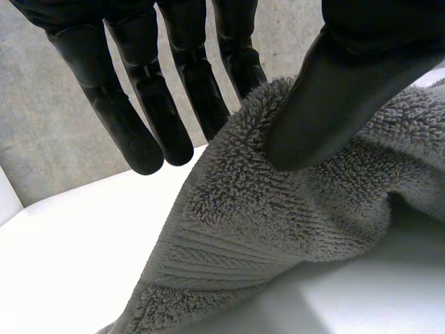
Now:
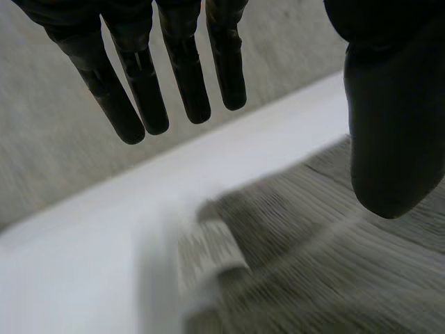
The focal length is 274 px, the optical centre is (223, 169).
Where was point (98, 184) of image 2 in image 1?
[103, 180]
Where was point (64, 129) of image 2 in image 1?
[85, 136]
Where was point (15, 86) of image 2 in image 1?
[56, 102]
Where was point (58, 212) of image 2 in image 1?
[71, 195]
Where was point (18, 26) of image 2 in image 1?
[66, 62]
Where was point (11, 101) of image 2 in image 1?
[52, 112]
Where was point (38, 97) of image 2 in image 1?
[71, 111]
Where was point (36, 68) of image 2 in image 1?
[72, 91]
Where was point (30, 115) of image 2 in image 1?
[63, 123]
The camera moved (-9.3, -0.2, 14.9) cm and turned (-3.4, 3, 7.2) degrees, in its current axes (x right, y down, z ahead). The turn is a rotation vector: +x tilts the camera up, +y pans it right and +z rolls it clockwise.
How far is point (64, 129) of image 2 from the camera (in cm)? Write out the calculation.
Match in image 1: (85, 136)
Lens distortion: small
Corrected for the turn = (85, 136) rotated by (3.4, -3, -7.2) degrees = (61, 137)
Parallax in y = 137 - 129 = 8 px, too small to triangulate
Depth ~ 47.3 cm
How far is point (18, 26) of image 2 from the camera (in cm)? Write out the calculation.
Match in image 1: (66, 62)
Lens distortion: small
Corrected for the turn = (66, 62) rotated by (3.4, -3, -7.2) degrees = (28, 62)
Parallax in y = 62 - 26 = 36 px
Pixels from centre = 62 - 169 = -107 px
Depth = (focal length * move down - pixels from centre * move ahead) / parallax = (274 * (-0.2) - (-107) * 14.9) / 36 = (-54.8 - (-1594.3)) / 36 = 1539.5 / 36 = 42.8 cm
